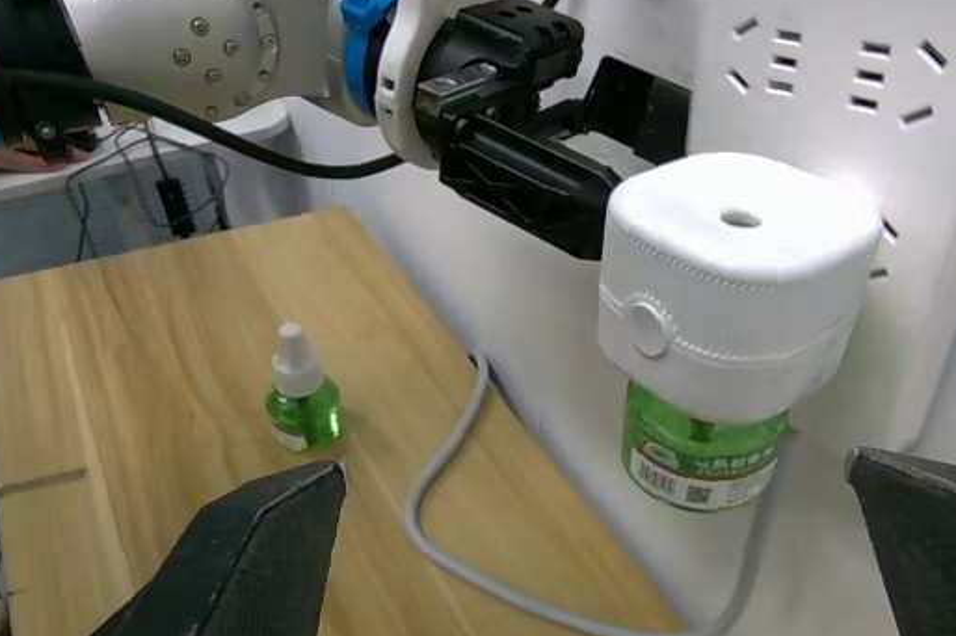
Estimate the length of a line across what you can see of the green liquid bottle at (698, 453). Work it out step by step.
Real size: about 4.5 cm
Endpoints: (623, 439), (773, 468)
Size in the image = sqrt((773 - 623)^2 + (468 - 439)^2) = 153 px
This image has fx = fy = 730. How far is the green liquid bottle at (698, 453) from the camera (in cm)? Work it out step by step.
Distance from the camera = focal length * real size / size in the image = 730 * 4.5 / 153 = 21.5 cm
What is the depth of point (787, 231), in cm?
16.1
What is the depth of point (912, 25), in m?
0.155
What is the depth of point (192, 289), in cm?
56.0
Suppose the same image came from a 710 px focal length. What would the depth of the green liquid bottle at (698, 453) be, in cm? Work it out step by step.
Distance from the camera = focal length * real size / size in the image = 710 * 4.5 / 153 = 20.9 cm
